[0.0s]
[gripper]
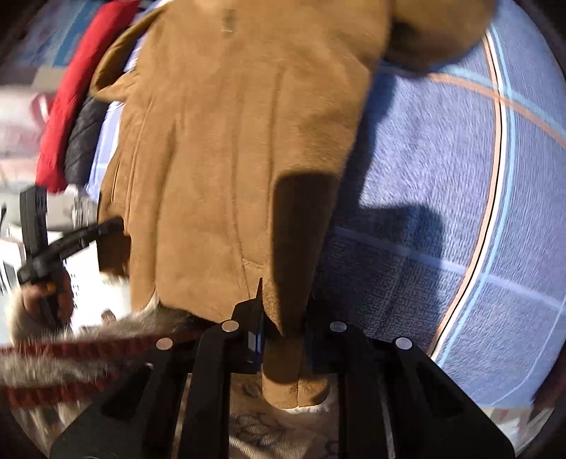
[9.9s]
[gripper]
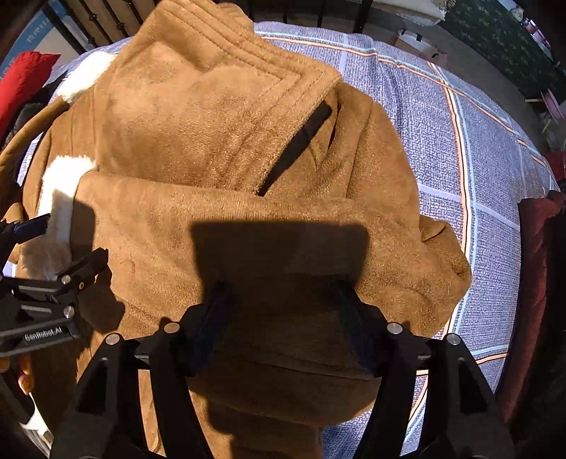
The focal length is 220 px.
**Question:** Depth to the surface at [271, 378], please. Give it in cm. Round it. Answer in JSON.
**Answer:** {"value_cm": 10}

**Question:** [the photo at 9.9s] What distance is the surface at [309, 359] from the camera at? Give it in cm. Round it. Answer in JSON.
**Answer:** {"value_cm": 10}

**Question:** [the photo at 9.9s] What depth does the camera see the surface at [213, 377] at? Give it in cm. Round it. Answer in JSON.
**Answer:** {"value_cm": 10}

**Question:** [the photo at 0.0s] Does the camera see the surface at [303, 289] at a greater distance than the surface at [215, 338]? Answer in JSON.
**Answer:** {"value": true}

